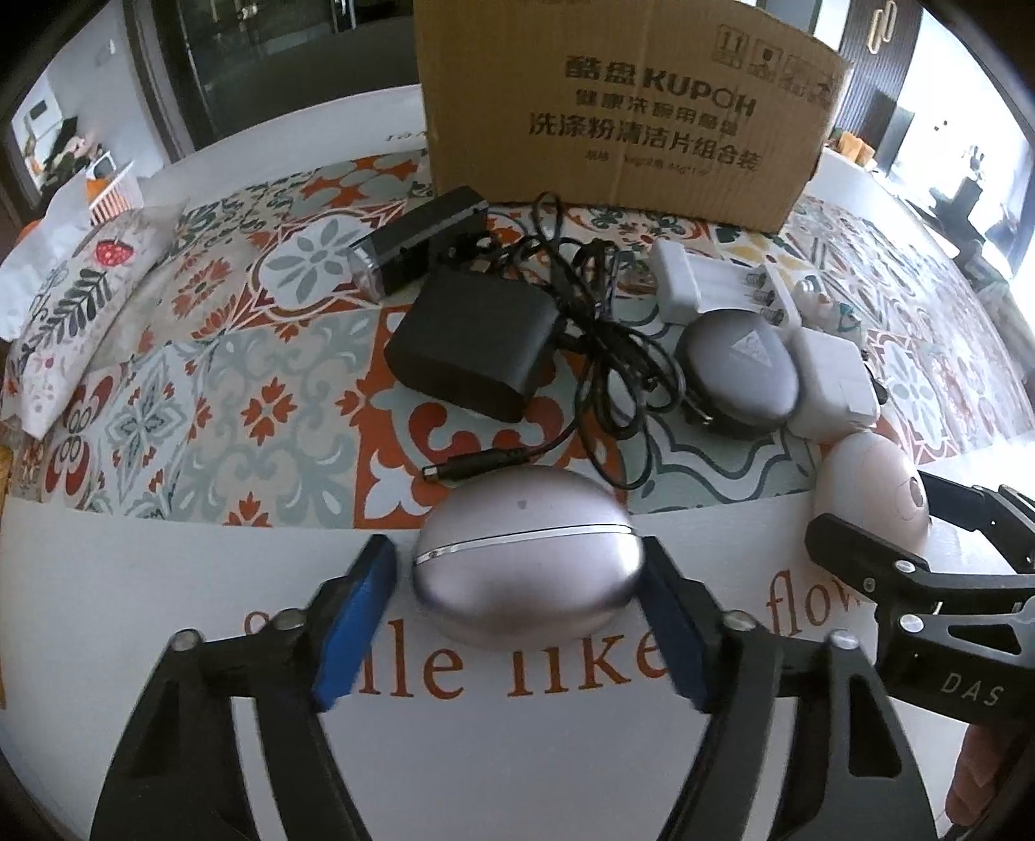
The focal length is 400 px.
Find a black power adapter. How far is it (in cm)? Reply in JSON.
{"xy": [472, 343], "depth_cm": 12.6}
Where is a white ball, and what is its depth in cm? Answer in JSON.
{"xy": [849, 489], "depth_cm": 10.8}
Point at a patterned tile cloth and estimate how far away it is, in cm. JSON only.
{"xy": [242, 395], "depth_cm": 14.8}
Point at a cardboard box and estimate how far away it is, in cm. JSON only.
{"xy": [645, 127], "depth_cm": 14.9}
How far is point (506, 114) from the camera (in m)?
0.146
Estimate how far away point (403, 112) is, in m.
0.309
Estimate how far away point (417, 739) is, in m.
0.096
